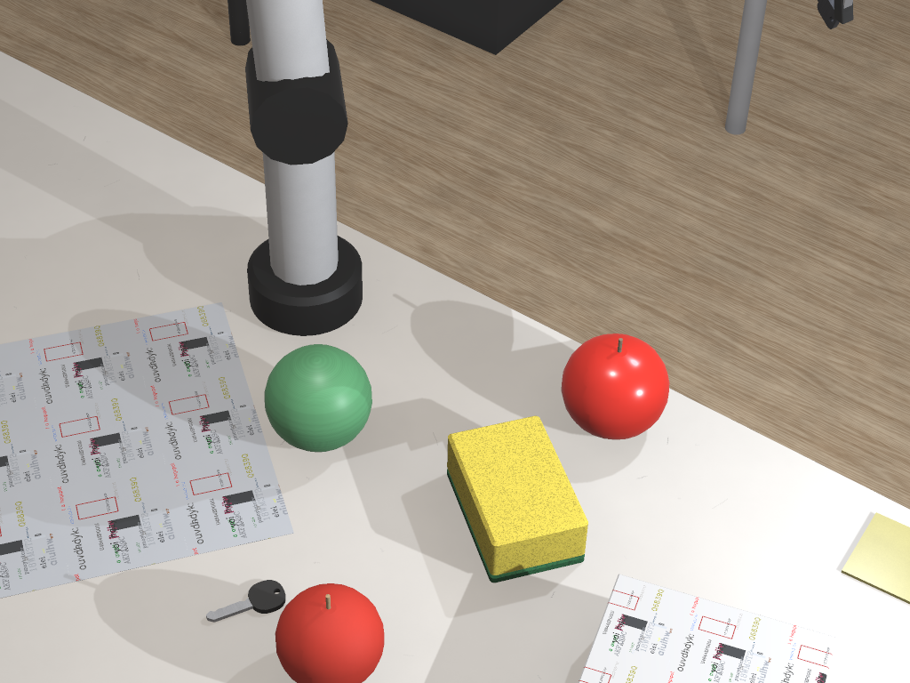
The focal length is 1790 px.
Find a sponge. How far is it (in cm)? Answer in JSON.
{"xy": [516, 499], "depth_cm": 105.0}
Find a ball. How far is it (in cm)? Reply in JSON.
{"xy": [318, 397], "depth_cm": 107.6}
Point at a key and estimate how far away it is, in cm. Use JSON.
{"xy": [255, 601], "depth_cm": 103.4}
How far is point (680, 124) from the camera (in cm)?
243.6
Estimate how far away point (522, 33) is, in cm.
257.4
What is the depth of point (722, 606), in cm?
99.0
